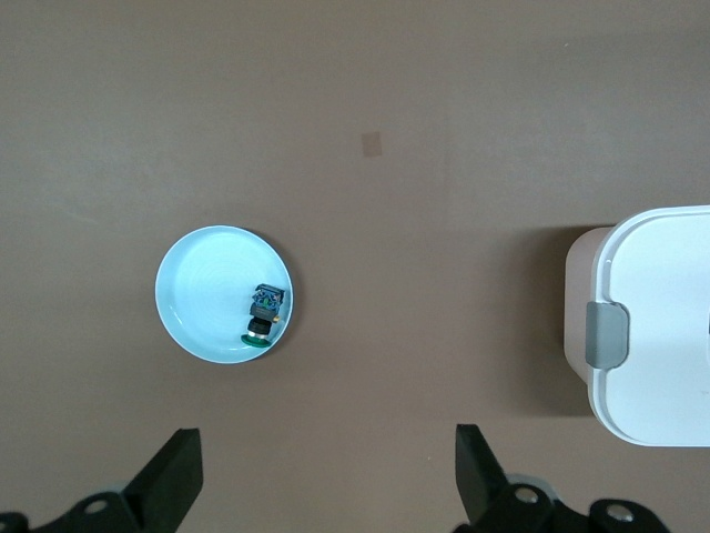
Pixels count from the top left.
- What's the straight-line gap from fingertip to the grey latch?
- The grey latch is 13.8 inches away.
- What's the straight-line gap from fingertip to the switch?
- The switch is 15.8 inches away.
